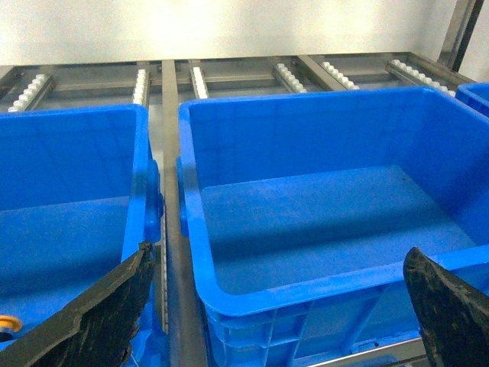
How far is the fingertip position from the blue box at (x=311, y=193), in millimetres?
447 mm

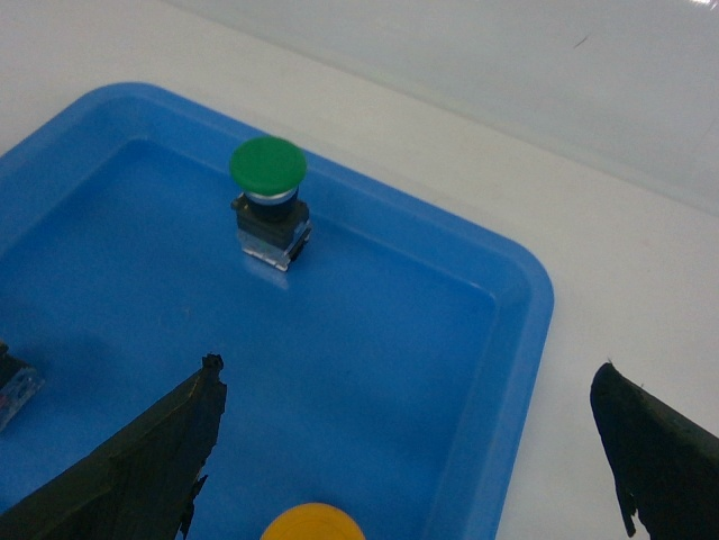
How far is the fingertip position from the yellow button at (x=312, y=520), in millimetres?
126 mm

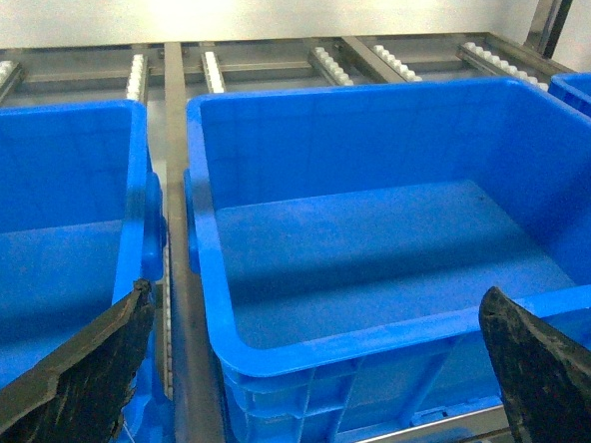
How far is the fingertip position from the blue box at (x=361, y=214), in millimetres?
450 mm

